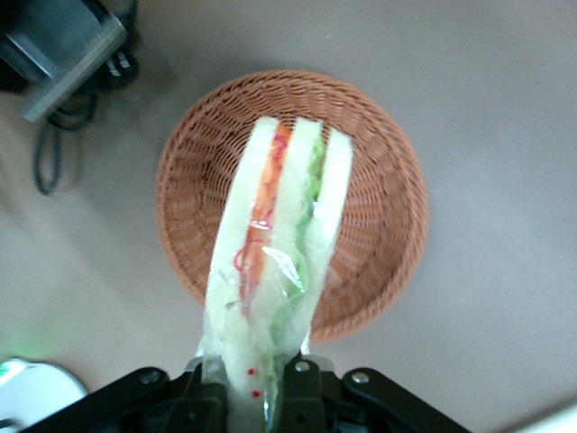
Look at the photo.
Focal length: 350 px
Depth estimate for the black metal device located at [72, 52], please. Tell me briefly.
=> About 36.4 centimetres.
